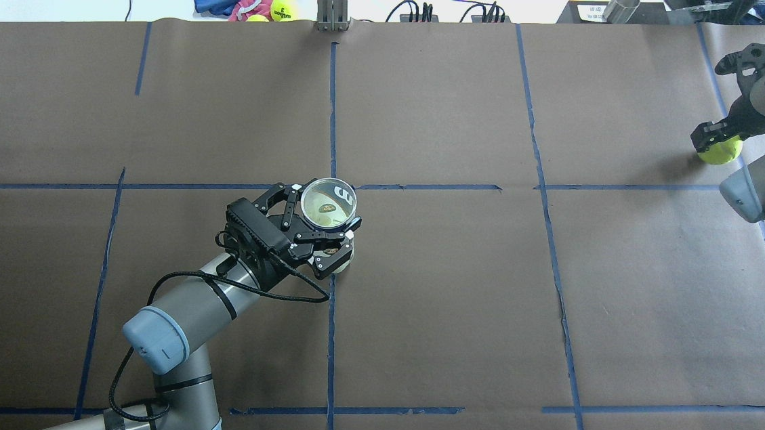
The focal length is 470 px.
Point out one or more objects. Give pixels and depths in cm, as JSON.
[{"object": "silver metal cup", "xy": [617, 11], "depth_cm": 107.5}, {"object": "blue cloth", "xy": [225, 7], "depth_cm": 116.7}, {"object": "aluminium frame post", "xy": [332, 16], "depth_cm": 99.4}, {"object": "yellow tennis ball on desk", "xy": [281, 10], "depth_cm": 112.3}, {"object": "pink cloth", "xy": [264, 9], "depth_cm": 114.8}]
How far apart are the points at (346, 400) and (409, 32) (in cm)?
77.5
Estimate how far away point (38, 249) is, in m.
0.848
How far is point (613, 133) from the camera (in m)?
0.939
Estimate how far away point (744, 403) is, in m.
0.766
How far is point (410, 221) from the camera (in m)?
0.872
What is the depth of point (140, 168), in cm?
90.2
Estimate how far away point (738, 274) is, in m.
0.848
